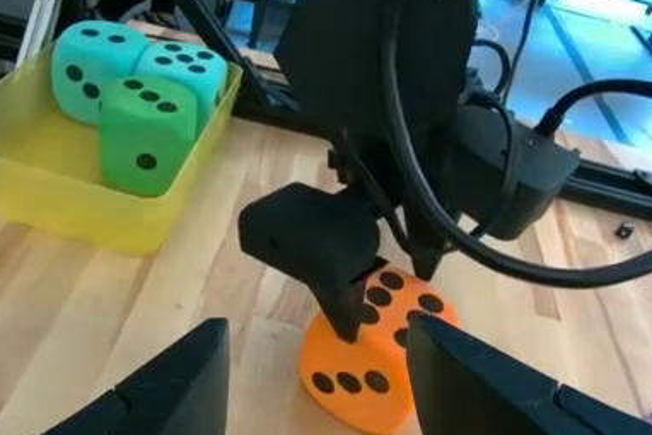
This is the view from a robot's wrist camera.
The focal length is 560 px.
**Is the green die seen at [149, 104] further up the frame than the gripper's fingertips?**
Yes.

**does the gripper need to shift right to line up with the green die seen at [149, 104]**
No.

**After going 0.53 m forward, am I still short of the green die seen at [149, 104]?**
No.

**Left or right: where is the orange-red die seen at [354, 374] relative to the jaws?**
Right.

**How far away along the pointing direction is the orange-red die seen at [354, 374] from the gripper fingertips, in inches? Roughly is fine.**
About 7 in.

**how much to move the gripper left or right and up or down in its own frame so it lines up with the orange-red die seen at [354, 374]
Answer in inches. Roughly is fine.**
1 in right, 5 in down.

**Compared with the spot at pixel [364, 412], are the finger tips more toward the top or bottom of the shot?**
Top.

